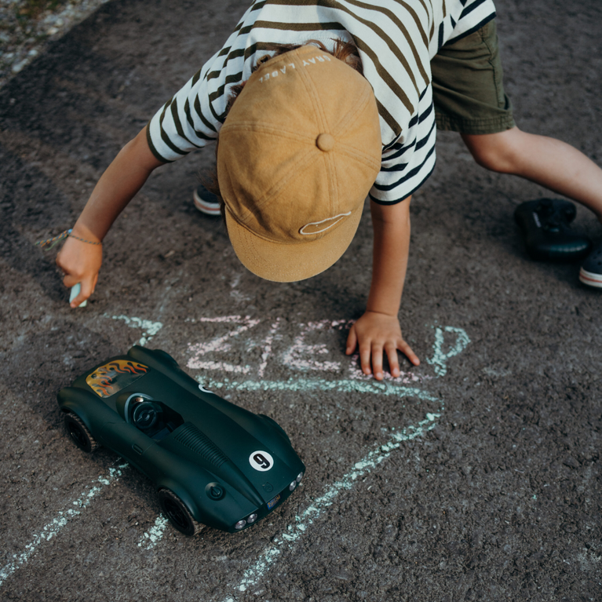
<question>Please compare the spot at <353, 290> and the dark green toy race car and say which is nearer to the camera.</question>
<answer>dark green toy race car</answer>
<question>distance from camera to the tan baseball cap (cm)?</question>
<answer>82.8</answer>
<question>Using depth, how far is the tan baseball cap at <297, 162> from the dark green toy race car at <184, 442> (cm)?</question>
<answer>33.0</answer>
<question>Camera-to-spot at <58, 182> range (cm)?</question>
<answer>133.9</answer>
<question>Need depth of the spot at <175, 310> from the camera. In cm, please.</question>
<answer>115.8</answer>
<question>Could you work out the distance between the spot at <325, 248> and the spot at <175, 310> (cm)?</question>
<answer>31.3</answer>
